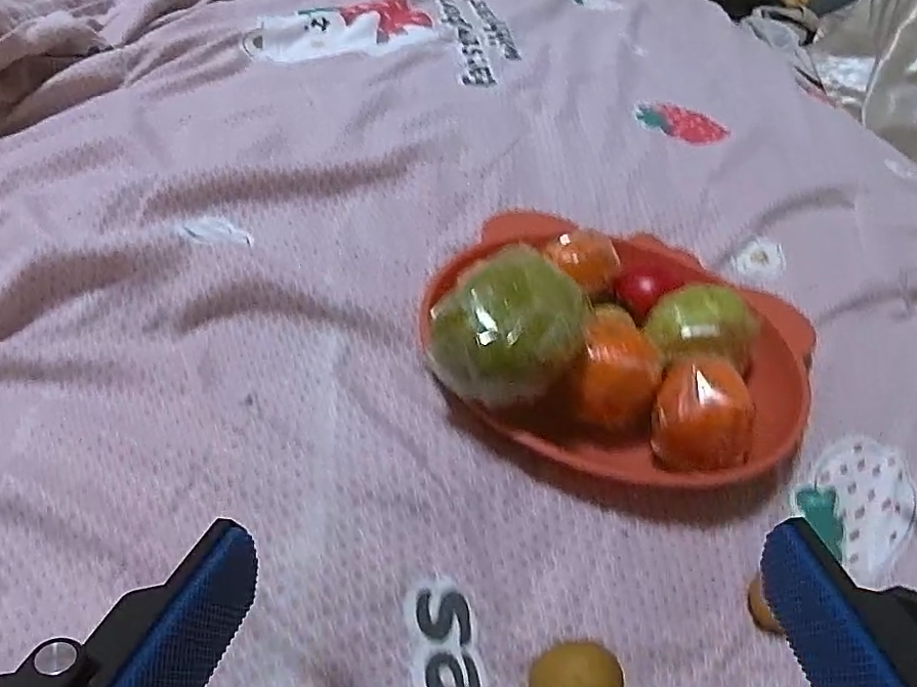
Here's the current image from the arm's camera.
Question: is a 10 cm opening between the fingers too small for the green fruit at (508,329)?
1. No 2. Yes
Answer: 1.

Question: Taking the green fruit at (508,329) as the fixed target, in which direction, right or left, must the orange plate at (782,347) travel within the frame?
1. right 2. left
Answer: 2.

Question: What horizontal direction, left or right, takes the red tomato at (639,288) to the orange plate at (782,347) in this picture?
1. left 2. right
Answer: 2.

